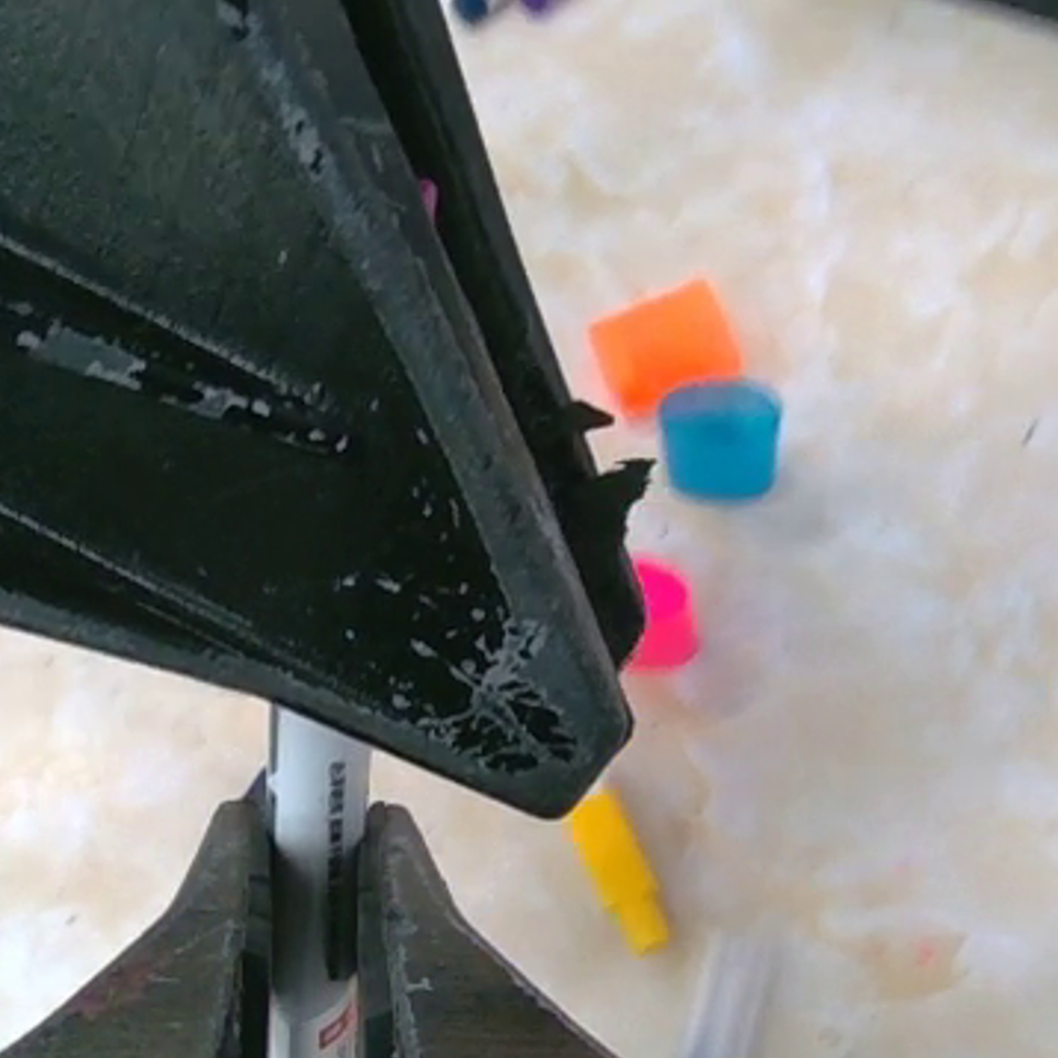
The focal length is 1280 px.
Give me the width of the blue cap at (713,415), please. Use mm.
25mm
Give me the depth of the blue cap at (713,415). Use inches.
11.1in
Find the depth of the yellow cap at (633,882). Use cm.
27.3cm
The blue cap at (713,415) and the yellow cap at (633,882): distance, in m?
0.104m
